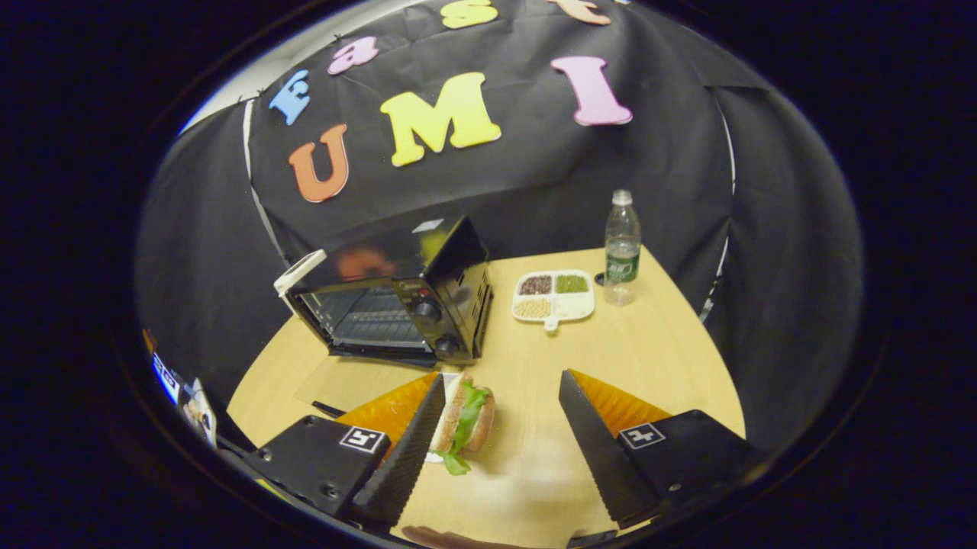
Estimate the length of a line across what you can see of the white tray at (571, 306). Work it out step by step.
Physical size ≈ 16.2 cm
Opposite edges: (512, 302), (594, 298)
Size in pixels = sqrt((594 - 512)^2 + (302 - 298)^2) = 82 px
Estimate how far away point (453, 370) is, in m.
0.374
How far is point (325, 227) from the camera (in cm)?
74.7
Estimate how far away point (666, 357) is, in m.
0.285
